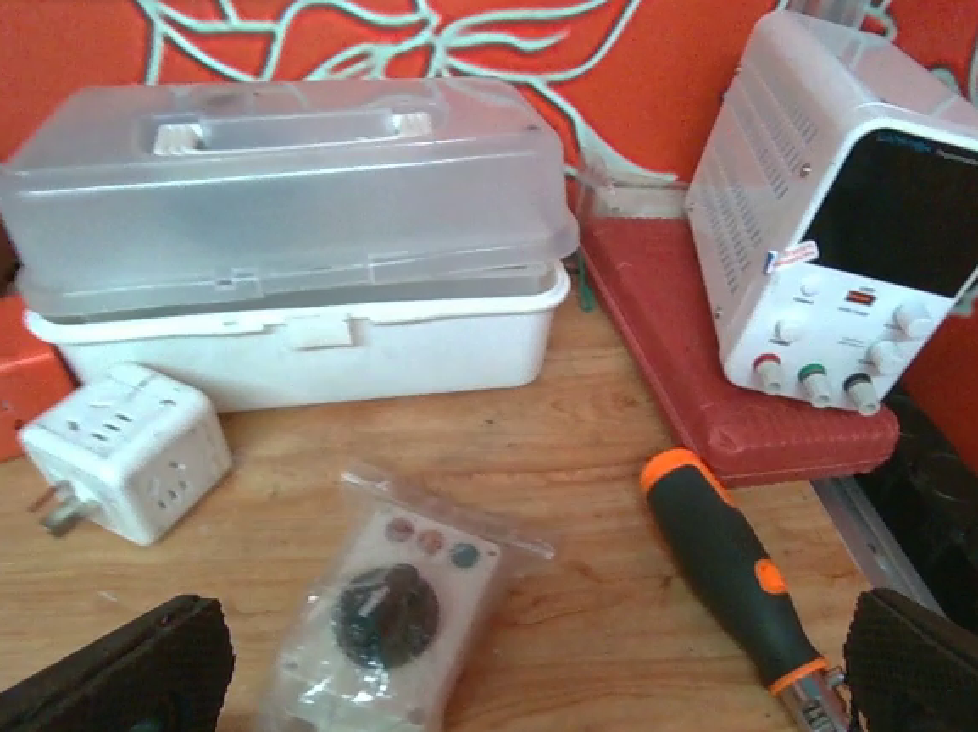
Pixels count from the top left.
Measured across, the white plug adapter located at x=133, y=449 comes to 8 cm.
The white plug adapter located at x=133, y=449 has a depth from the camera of 28 cm.
